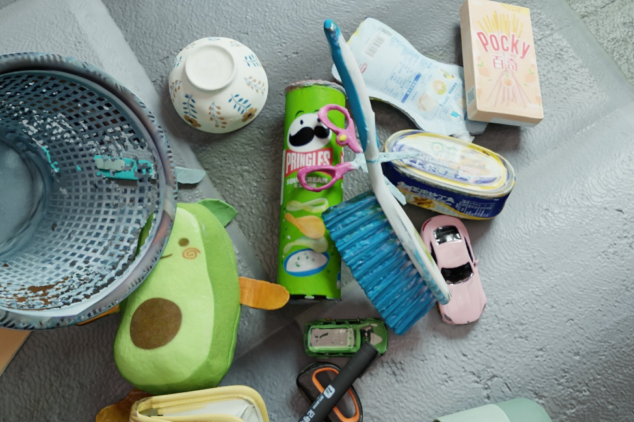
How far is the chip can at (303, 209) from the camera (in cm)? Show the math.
Opposite edges: (314, 80), (307, 300)
True span across the line of sight ≈ 23.8 cm
Apparent span = sqrt((314 - 307)^2 + (300 - 80)^2) = 220 px
Focal length ≈ 600 px
Distance = focal length * true span / apparent span = 600 * 23.8 / 220 = 64.9 cm
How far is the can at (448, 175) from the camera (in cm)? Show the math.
Opposite edges: (382, 147), (514, 186)
True span across the line of sight ≈ 15.2 cm
Apparent span = sqrt((514 - 382)^2 + (186 - 147)^2) = 138 px
Distance = focal length * true span / apparent span = 600 * 15.2 / 138 = 66.1 cm
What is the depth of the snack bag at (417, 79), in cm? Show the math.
Opposite edges: (348, 45), (487, 124)
True span across the line of sight ≈ 18.7 cm
Apparent span = sqrt((487 - 348)^2 + (124 - 45)^2) = 160 px
Distance = focal length * true span / apparent span = 600 * 18.7 / 160 = 70.1 cm
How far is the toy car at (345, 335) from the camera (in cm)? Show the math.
Opposite edges: (303, 339), (388, 336)
True span across the line of sight ≈ 9.0 cm
Apparent span = sqrt((388 - 303)^2 + (339 - 336)^2) = 85 px
Distance = focal length * true span / apparent span = 600 * 9.0 / 85 = 63.5 cm
